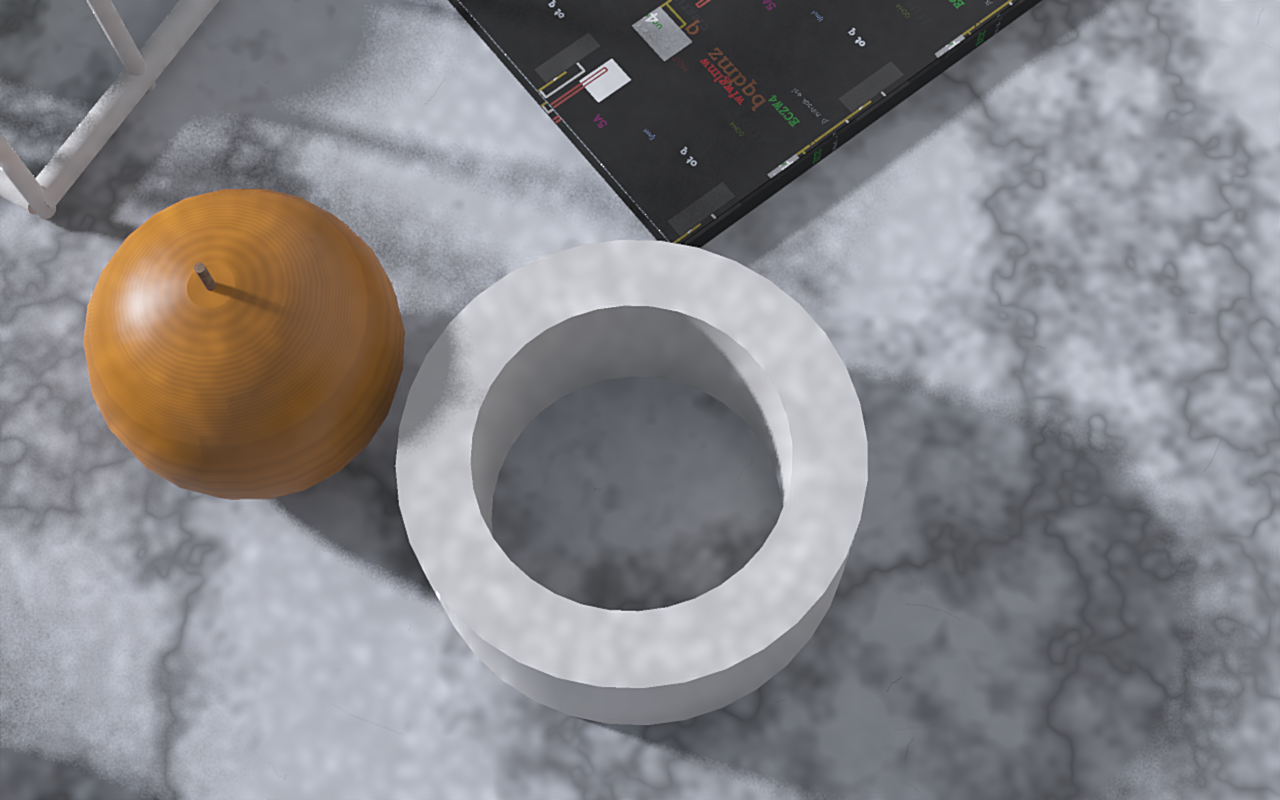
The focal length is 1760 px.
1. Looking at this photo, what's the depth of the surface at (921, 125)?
around 19.6in
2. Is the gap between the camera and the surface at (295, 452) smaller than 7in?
no
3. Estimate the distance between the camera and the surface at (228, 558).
around 18.0in
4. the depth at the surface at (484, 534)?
around 16.1in
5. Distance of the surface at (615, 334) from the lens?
around 17.5in
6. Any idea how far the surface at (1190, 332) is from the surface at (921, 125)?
around 3.7in
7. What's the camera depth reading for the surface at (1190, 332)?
around 18.6in
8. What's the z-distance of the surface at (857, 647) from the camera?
around 17.6in
